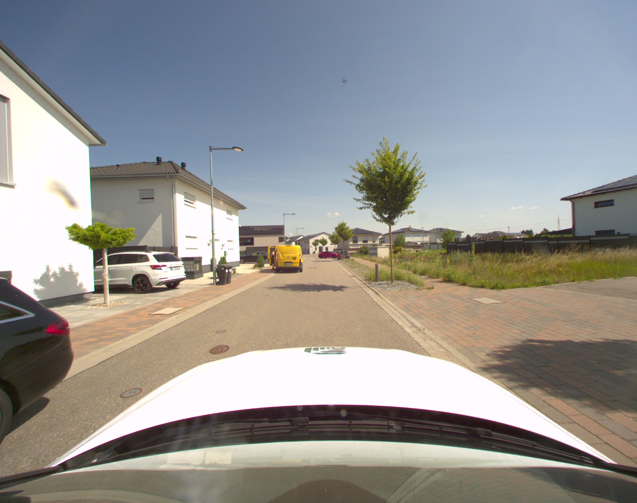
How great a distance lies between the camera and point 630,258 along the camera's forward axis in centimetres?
1115

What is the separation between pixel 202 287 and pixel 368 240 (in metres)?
68.6

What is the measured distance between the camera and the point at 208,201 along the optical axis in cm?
1861

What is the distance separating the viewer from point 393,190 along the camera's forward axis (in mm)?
9803

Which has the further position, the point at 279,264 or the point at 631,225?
the point at 631,225

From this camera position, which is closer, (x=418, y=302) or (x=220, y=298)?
(x=418, y=302)

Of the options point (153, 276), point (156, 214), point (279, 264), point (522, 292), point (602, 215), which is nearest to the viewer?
point (522, 292)

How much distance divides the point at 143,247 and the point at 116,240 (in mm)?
4940

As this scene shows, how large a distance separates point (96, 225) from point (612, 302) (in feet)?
44.3

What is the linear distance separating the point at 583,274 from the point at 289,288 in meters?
11.3

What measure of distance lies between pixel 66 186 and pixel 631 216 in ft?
133

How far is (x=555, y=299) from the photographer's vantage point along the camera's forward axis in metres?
6.53

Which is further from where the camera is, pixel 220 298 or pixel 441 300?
pixel 220 298

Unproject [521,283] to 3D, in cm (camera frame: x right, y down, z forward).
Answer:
(683, 108, 846)

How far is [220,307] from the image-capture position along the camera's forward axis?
7.26 metres

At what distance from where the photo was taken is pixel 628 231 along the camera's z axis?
23.8 meters

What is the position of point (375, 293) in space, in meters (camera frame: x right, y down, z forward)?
(2.03, 1.49, 9.03)

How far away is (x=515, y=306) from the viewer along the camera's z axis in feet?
19.7

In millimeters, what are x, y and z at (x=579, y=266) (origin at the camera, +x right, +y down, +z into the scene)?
(10641, 614, 10182)

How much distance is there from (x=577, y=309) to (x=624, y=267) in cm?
759

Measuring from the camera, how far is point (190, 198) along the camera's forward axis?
1634 cm

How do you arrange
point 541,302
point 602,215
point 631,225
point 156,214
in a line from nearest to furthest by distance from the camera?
point 541,302, point 156,214, point 631,225, point 602,215

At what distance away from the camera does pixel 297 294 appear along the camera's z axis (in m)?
9.12
